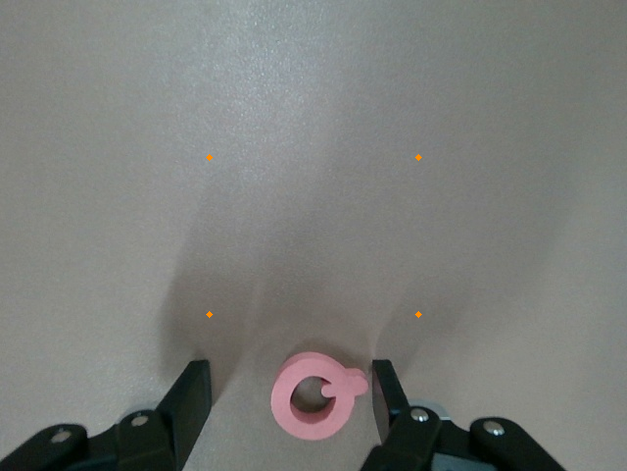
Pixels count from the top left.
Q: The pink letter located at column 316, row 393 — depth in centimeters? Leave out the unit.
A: 15.6
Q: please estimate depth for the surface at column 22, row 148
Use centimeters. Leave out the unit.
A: 14.7
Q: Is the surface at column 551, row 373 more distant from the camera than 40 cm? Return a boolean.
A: False
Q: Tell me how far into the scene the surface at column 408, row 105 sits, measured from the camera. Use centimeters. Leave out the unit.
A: 15.5
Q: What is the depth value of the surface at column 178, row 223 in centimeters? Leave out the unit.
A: 15.1
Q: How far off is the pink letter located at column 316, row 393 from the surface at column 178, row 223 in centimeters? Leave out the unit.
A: 8.9
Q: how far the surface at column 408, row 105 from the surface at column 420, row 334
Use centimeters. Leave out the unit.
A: 9.5
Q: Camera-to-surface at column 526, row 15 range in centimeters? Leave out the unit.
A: 15.7
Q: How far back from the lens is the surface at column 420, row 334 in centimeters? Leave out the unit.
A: 15.9
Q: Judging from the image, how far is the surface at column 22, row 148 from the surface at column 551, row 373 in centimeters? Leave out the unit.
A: 23.7
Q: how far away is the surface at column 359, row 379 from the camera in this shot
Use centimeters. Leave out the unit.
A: 14.9
